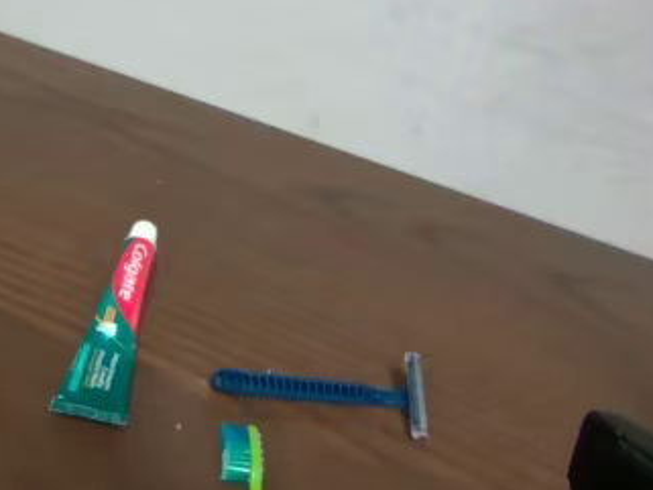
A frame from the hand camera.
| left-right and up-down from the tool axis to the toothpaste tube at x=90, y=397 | left: 6.8 cm and down: 13.1 cm |
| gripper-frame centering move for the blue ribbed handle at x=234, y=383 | left: 0.4 cm and down: 14.9 cm |
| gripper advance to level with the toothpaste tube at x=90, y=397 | 15.9 cm |
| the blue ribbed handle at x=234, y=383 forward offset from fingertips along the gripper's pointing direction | 19.0 cm |
